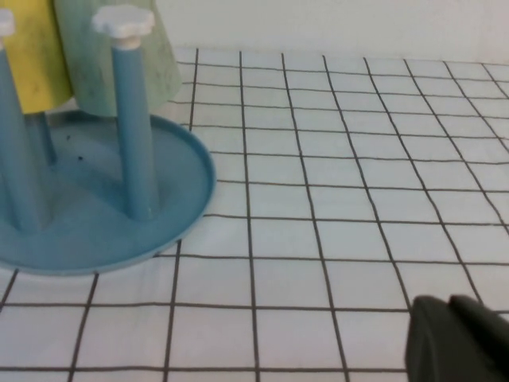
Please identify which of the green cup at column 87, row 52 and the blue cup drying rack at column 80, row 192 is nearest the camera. The green cup is closer to the camera.
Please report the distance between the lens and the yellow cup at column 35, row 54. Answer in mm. Roughly 309 millimetres from the viewpoint.
